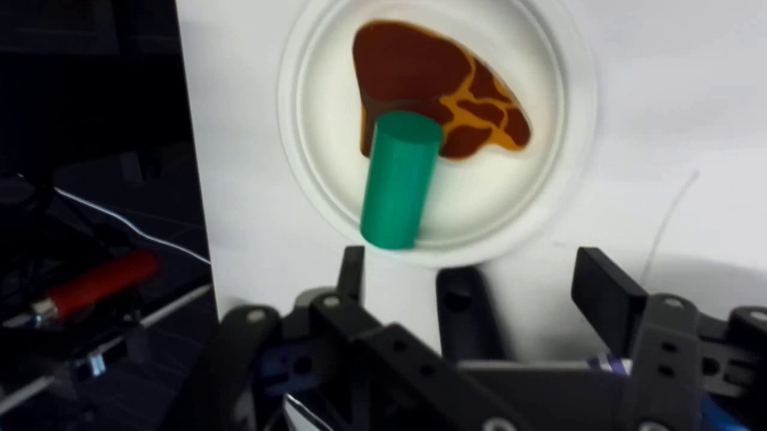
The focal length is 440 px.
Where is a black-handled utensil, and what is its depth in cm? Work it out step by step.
Position in the image: (464, 310)
Endpoints: (438, 318), (493, 312)
Size in pixels = √((493 − 438)² + (318 − 312)²) = 55 px
True size ≈ 2.8 cm
Distance from the camera = focal length × true size / size in pixels = 440 × 2.8 / 55 = 22.4 cm
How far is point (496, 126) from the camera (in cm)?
20.0
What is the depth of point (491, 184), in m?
0.219
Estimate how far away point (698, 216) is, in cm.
19.2
